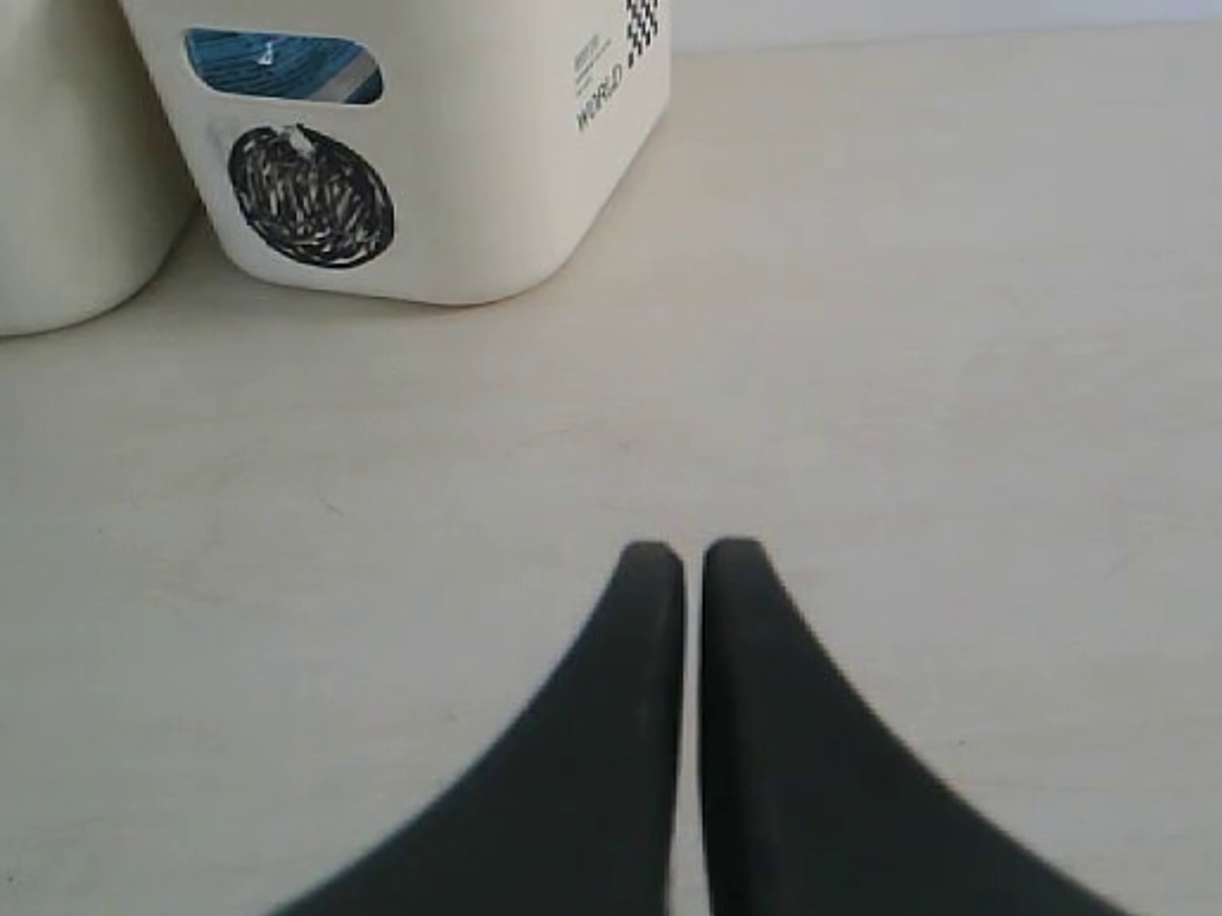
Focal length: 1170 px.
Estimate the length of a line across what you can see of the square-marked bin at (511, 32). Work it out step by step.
Physical size ≈ 23.6 cm
Edge pixels: (144, 52), (669, 47)
Size in the image = sqrt((669 - 144)^2 + (52 - 47)^2) = 525 px
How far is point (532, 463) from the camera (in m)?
0.40
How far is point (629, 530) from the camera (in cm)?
36.9
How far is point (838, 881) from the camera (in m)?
0.06
